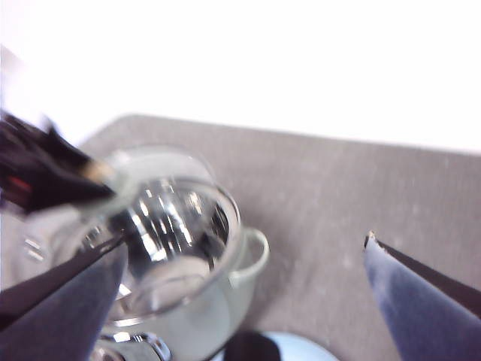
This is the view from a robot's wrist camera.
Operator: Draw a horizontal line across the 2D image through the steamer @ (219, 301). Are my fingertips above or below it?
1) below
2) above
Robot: 2
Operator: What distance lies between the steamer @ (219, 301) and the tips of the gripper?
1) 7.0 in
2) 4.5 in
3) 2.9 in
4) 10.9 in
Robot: 4
